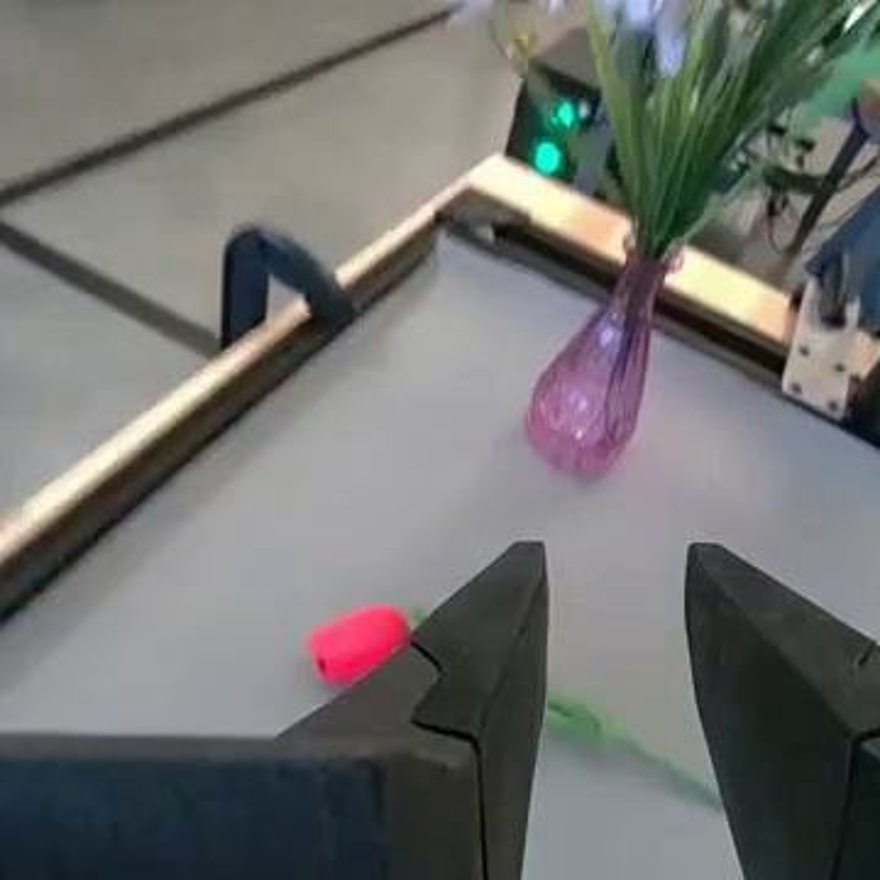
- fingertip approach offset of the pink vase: 36.0 centimeters.
